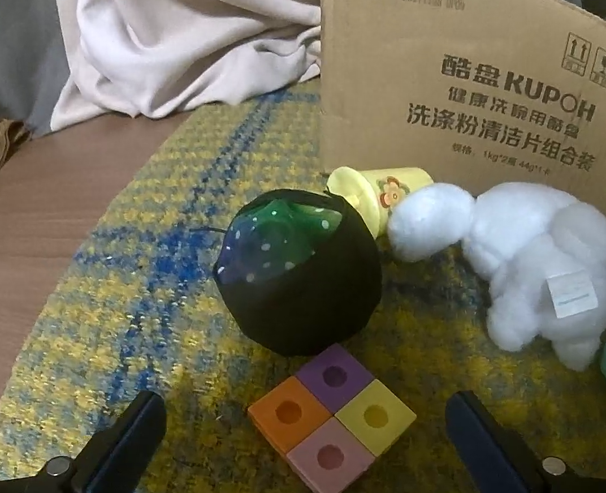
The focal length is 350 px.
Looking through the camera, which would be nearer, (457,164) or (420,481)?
(420,481)

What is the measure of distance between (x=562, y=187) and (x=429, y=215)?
136 millimetres

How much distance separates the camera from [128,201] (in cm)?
22.8

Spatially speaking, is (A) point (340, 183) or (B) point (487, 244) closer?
(B) point (487, 244)

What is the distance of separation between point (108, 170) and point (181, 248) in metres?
0.161

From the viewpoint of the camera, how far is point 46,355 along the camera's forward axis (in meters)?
0.133

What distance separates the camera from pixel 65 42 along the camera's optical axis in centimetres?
36.4

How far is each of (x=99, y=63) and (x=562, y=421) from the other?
476 mm

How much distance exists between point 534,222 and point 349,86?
12.4cm

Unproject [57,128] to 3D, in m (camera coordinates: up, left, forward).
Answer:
(0.192, 0.366, 0.411)

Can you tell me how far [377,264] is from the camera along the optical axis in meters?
0.125

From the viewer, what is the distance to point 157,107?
1.157ft

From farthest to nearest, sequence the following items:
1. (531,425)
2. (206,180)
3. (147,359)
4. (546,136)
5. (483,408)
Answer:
(206,180) → (546,136) → (147,359) → (531,425) → (483,408)

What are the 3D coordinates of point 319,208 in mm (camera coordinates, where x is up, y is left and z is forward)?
(12, -5, 114)

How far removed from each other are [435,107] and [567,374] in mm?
158

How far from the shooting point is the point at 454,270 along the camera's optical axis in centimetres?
16.9

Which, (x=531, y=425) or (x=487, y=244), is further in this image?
(x=487, y=244)

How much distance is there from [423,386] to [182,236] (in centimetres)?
14.9

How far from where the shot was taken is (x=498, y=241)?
135 mm

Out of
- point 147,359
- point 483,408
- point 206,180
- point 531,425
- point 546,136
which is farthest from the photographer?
point 206,180

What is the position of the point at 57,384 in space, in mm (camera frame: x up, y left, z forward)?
(-59, 114, 122)

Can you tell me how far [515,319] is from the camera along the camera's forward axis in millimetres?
120

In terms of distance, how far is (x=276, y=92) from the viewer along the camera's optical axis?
0.391m
